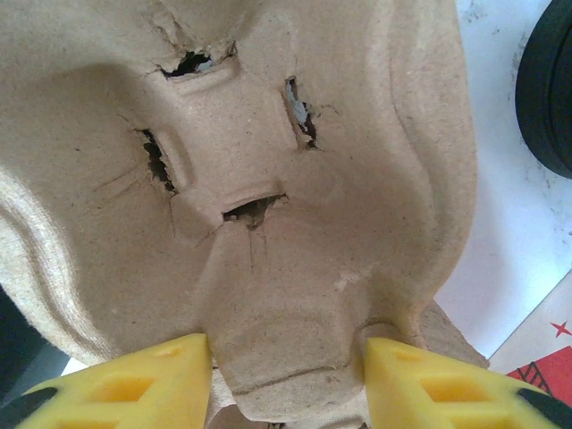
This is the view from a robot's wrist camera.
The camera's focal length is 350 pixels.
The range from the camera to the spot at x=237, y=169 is 110 millimeters.
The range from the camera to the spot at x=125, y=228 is 93 millimeters.
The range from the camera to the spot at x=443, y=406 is 59 millimeters.
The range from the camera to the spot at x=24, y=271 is 75 millimeters.
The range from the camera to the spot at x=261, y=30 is 89 millimeters.
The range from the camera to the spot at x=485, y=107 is 141 millimeters.
